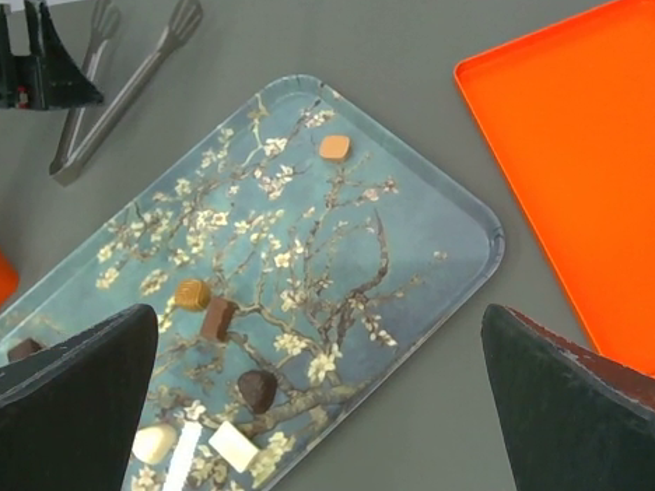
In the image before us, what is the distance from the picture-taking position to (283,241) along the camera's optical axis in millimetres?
498

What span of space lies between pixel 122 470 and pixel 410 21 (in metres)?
0.554

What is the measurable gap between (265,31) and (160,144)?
7.11 inches

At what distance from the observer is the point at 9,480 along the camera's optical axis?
8.1cm

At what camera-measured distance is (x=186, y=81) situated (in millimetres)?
634

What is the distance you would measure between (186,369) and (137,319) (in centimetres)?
35.5

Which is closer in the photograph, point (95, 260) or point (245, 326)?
point (245, 326)

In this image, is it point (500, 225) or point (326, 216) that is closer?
point (500, 225)

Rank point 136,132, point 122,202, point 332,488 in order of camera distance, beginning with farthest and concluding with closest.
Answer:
point 136,132
point 122,202
point 332,488

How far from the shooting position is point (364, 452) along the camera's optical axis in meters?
0.405

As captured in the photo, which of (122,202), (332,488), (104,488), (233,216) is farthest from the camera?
(122,202)

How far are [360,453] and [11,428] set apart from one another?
1.165ft

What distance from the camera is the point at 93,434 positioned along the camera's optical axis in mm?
109

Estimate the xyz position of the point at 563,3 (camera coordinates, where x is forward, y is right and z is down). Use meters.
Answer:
(0.532, 0.232, -0.239)

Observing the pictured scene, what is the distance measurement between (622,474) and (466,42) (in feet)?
1.742

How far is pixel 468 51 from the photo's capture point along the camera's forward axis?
53.9cm

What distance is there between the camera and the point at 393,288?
450mm

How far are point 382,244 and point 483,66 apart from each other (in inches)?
8.08

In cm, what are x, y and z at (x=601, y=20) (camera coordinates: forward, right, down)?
(50.7, 25.8, -21.2)

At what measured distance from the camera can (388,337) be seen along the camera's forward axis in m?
0.434

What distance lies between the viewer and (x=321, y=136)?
54.0 centimetres

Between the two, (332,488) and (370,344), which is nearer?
(332,488)

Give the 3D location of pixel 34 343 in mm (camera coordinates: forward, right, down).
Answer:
(515, -276, 92)
